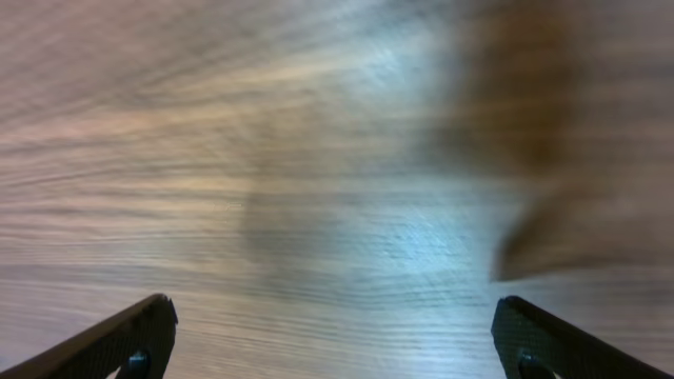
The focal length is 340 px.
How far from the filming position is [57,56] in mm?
123

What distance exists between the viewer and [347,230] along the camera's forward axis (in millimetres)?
116

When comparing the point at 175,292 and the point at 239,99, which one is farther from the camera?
the point at 175,292

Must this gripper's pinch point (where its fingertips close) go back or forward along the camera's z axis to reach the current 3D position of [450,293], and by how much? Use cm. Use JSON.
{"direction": "forward", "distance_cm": 2.0}

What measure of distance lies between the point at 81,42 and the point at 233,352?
0.481 ft

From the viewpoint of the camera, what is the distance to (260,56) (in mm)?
99

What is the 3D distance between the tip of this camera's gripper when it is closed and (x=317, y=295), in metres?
0.040

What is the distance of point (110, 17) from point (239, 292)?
11.2 centimetres

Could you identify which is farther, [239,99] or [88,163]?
[88,163]

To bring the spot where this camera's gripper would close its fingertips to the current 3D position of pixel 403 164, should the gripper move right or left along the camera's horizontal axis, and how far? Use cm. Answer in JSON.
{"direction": "right", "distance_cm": 2.1}

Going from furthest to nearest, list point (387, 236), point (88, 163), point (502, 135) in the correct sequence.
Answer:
point (88, 163), point (387, 236), point (502, 135)

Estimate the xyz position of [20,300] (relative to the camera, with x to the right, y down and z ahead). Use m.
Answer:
(-0.201, 0.072, 0.218)

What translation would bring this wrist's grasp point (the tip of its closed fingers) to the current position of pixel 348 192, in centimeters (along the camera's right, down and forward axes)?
(0.5, -3.4, 1.5)

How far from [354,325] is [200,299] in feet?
0.243

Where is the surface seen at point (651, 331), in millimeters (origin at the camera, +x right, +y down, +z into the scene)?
(92, 42, 99)

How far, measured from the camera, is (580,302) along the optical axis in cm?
10.2

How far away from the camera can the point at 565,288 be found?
3.99 inches

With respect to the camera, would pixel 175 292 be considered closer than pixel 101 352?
No

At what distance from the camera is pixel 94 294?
7.33 inches

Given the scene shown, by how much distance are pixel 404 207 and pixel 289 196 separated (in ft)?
0.129

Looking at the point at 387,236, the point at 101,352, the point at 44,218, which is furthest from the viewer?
the point at 44,218

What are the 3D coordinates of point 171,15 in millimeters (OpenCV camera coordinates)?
(-49, -52, 102)

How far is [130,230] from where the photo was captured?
0.152 meters

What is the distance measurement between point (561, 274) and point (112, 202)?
17.2 centimetres

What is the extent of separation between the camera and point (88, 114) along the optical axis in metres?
0.130

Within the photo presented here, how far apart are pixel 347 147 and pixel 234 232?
60 millimetres

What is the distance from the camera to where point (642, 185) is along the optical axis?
0.084m
